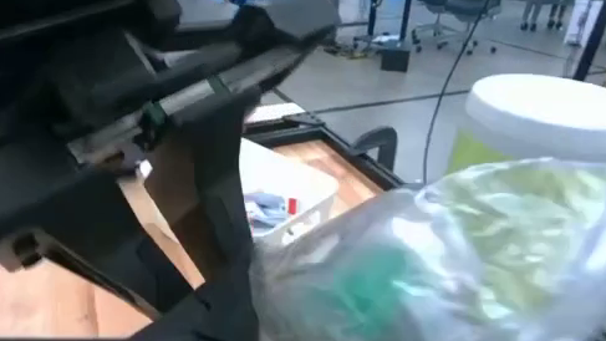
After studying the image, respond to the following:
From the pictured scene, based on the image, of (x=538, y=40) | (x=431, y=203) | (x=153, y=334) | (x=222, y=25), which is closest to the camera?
(x=153, y=334)

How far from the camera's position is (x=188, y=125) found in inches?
4.31

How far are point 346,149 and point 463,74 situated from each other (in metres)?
3.867

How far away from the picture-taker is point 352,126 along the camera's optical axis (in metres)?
3.007

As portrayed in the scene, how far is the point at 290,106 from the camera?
84.0 cm

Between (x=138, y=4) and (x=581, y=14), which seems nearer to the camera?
(x=138, y=4)

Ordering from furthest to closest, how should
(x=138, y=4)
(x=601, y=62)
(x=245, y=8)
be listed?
(x=601, y=62)
(x=245, y=8)
(x=138, y=4)

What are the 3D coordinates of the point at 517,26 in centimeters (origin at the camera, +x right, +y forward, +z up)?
(268.7, 539.0, 180.6)

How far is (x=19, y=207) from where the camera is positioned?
86 mm

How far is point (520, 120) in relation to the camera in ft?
0.869

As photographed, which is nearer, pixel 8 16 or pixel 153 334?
pixel 153 334

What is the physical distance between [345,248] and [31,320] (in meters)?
0.389

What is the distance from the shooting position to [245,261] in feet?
0.299

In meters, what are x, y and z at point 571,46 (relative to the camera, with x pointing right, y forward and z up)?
(2.910, 4.676, 1.338)

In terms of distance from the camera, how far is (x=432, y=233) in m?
0.076

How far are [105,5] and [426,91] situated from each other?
12.692ft

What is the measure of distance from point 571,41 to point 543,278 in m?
5.508

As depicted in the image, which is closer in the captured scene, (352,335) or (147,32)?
(352,335)

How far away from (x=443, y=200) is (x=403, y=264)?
17 mm

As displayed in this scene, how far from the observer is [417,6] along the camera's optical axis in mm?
5199

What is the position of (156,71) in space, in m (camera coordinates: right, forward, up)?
(-0.042, 0.113, 0.028)

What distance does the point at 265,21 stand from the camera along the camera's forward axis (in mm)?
131

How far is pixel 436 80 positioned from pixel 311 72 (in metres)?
1.203
